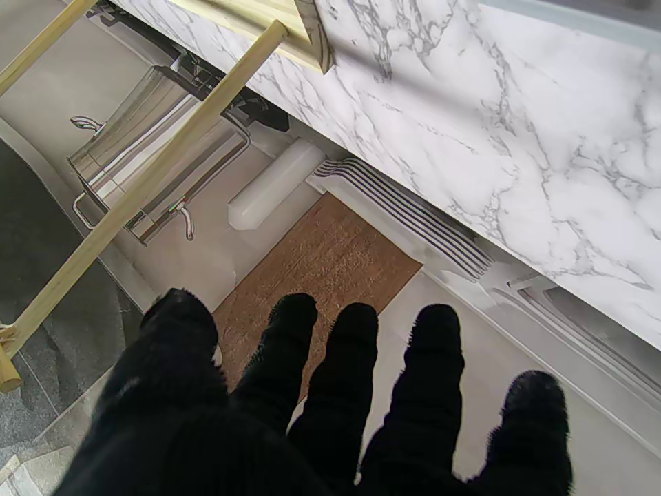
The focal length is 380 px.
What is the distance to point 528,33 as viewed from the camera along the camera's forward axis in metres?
0.19

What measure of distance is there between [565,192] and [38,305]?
0.40 metres

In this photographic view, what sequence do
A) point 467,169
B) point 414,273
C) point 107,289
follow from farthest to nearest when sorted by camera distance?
point 107,289
point 414,273
point 467,169

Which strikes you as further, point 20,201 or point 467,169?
point 20,201

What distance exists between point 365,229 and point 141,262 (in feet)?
1.04

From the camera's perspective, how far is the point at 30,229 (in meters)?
0.59

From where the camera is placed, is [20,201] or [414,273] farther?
[20,201]

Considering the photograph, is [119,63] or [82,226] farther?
[119,63]

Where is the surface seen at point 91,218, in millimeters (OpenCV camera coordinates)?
(-378, -46, 571)

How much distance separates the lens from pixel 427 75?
266 mm

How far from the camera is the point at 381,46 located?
274 millimetres

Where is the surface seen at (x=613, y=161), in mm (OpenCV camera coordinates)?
(155, -47, 218)

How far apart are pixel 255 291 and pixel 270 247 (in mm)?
62

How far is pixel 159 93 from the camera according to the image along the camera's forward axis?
654 millimetres

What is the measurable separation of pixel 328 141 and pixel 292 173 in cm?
6.7

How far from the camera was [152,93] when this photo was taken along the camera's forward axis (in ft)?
2.15

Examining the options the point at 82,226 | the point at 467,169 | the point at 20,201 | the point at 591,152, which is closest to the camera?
the point at 591,152

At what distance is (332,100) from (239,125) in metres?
0.24

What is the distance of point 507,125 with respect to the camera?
25.2cm

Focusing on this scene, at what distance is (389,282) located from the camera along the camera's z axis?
1.487ft

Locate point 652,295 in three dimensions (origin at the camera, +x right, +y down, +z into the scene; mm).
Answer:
(243, 37, 297)

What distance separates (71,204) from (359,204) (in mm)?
476

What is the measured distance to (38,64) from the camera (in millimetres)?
671
